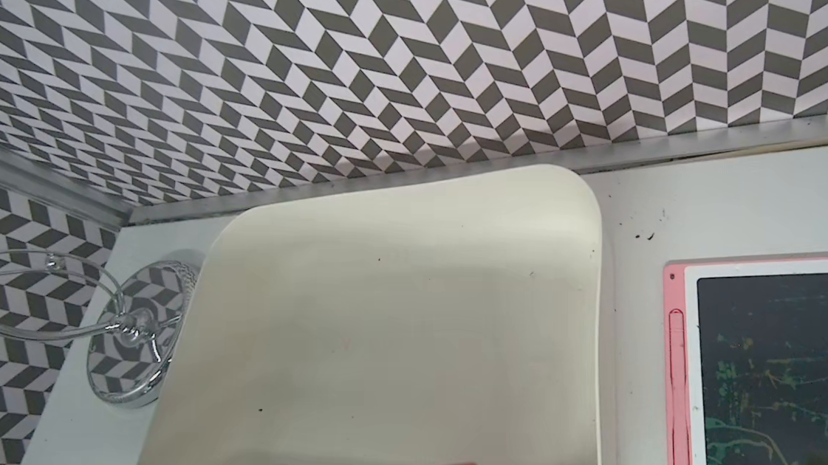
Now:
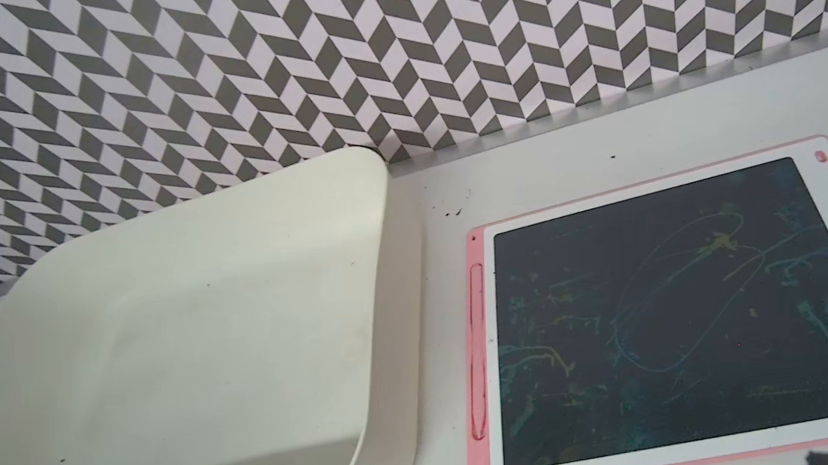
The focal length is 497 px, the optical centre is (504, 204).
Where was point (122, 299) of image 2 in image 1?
[296, 258]
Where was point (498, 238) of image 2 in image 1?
[703, 283]
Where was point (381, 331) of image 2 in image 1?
[601, 409]
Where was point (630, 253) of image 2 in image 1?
out of view
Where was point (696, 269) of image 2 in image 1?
out of view
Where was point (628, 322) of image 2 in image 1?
out of view
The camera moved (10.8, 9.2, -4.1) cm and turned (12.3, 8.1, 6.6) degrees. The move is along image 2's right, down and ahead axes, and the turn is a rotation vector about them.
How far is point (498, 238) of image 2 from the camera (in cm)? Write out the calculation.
Match in image 1: (703, 283)
Lens distortion: small
Corrected for the turn = (703, 283) rotated by (-12.3, -8.1, -6.6) degrees = (647, 371)
Parallax in x = 647 - 498 = 149 px
Pixels from centre = 647 - 504 = 143 px
Depth = (focal length · move right - pixels from centre · move ahead) / parallax = (497 · 10.8 - 143 · (-4.1)) / 149 = (5367.6 - (-586.3)) / 149 = 5953.9 / 149 = 40.0 cm
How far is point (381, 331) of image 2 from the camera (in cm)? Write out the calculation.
Match in image 1: (601, 409)
Lens distortion: small, but non-square pixels can throw off triangulation
Depth by eye ≈ 30.5 cm
